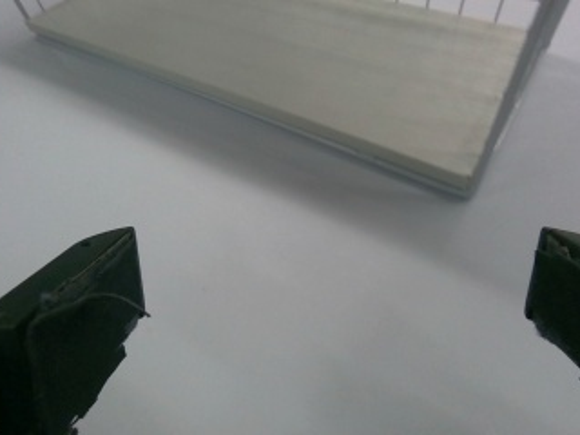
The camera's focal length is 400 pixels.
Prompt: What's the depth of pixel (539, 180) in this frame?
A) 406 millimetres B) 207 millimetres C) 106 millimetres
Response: B

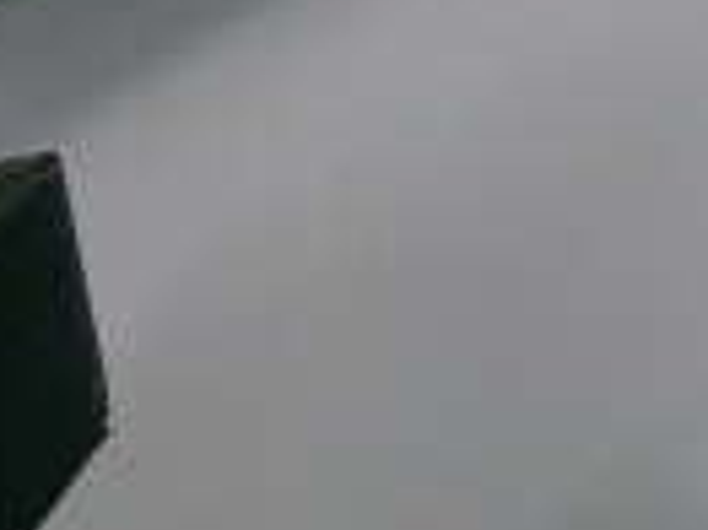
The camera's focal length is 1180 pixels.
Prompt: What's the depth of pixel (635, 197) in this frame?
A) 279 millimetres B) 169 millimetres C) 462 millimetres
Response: B

